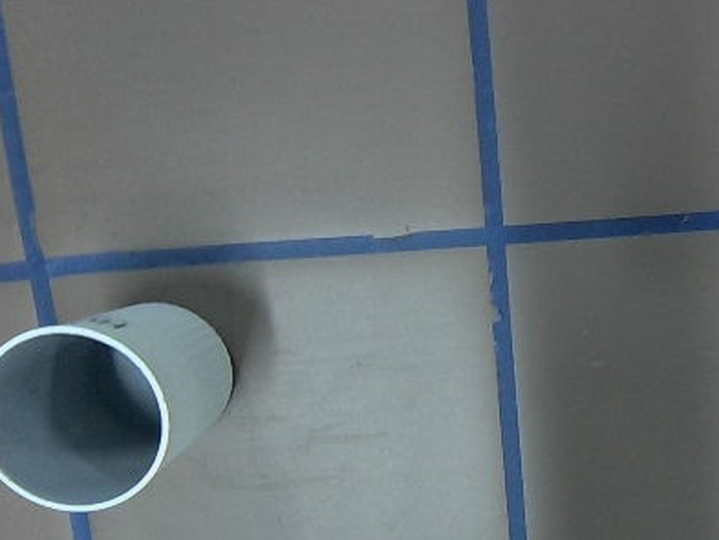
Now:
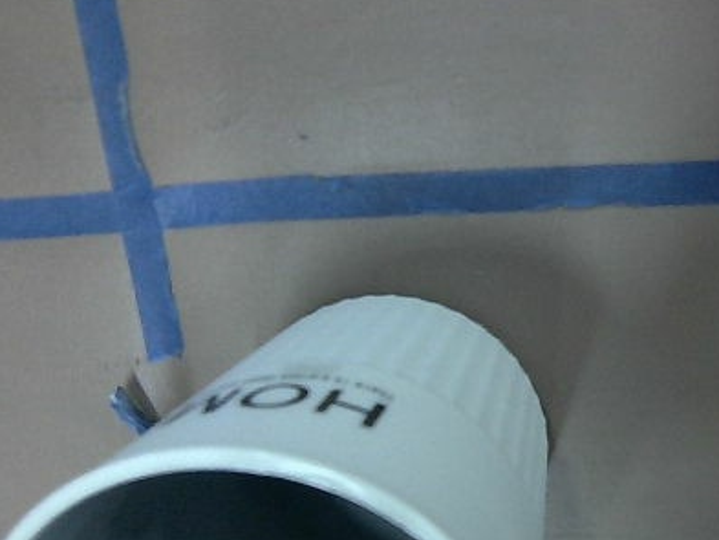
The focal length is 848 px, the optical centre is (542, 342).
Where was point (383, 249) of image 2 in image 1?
[152, 283]
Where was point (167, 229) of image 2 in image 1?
[51, 277]
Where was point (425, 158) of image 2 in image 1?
[169, 242]
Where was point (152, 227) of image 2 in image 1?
[44, 277]
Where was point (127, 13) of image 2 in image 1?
[34, 184]
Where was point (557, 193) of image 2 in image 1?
[229, 256]
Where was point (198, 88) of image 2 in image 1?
[66, 215]
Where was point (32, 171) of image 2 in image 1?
out of view
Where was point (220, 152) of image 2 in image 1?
[76, 242]
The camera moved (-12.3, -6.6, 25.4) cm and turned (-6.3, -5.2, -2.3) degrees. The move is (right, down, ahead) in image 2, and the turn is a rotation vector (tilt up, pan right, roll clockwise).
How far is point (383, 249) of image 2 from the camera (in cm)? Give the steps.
In image 1: (152, 283)
Lens distortion: small
With the camera's turn undone = (152, 283) rotated by (6.3, 5.2, 2.3) degrees = (241, 178)
Disparity in x = 241 − 383 = -142 px
Pixels from centre = 241 − 542 = -301 px
Depth = (focal length × move right − pixels from centre × move ahead) / disparity = (848 × (-12.3) − (-301) × 25.4) / (-142) = (-10430.4 − (-7645.4)) / (-142) = -2785 / (-142) = 19.6 cm
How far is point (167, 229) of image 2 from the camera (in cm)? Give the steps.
In image 1: (51, 277)
Lens distortion: small
With the camera's turn undone = (51, 277) rotated by (6.3, 5.2, 2.3) degrees = (147, 170)
Disparity in y = 170 − 229 = -59 px
Pixels from centre = 170 − 342 = -172 px
Depth = (focal length × move down − pixels from centre × move ahead) / disparity = (848 × (-6.6) − (-172) × 25.4) / (-59) = (-5596.8 − (-4368.8)) / (-59) = -1228 / (-59) = 20.8 cm
